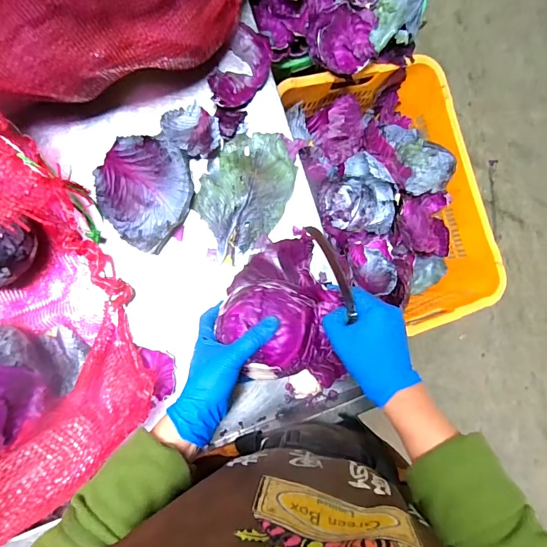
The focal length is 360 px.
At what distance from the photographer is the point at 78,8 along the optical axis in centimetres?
37.5

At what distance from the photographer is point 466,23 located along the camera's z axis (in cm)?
146.7

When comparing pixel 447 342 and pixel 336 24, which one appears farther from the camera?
pixel 447 342

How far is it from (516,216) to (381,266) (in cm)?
97.9

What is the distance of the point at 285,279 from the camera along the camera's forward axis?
510 millimetres

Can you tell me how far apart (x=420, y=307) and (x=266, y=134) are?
0.607 metres

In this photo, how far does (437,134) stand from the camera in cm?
88.9

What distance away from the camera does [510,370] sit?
1.533m

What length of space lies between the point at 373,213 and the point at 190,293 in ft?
1.347

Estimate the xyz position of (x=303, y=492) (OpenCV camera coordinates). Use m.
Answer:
(0.024, 0.174, 0.290)

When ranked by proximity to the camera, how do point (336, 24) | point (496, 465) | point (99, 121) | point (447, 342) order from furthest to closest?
point (447, 342) > point (336, 24) > point (99, 121) > point (496, 465)

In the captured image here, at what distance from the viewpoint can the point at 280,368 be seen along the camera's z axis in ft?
1.403

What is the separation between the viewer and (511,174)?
1.517 m

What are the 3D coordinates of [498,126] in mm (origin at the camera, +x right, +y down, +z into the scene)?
(920, -602, 1494)

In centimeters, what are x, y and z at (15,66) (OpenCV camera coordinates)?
(-28.4, -22.8, 40.2)

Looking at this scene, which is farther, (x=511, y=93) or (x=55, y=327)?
(x=511, y=93)

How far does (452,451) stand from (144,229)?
451mm

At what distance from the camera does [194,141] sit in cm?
53.9

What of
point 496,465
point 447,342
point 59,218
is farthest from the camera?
point 447,342

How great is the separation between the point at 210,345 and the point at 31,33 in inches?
15.04

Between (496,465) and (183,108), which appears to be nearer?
(496,465)

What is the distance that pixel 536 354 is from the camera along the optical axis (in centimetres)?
166.3

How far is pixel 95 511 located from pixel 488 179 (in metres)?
1.688
